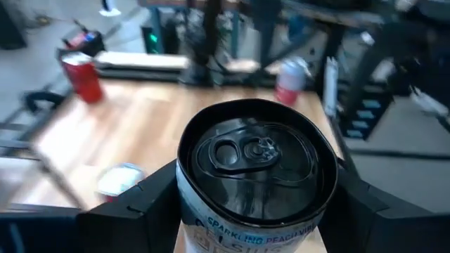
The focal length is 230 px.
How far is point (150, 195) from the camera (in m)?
0.067
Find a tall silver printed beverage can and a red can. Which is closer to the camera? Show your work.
Tall silver printed beverage can: pixel (250, 213), depth ≈ 7.0 cm
Red can: pixel (77, 62), depth ≈ 56.1 cm
Compare the depths: 7.0 < 56.1
Closer to the camera: tall silver printed beverage can
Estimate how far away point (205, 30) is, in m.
0.574
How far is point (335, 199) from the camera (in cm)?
7.7
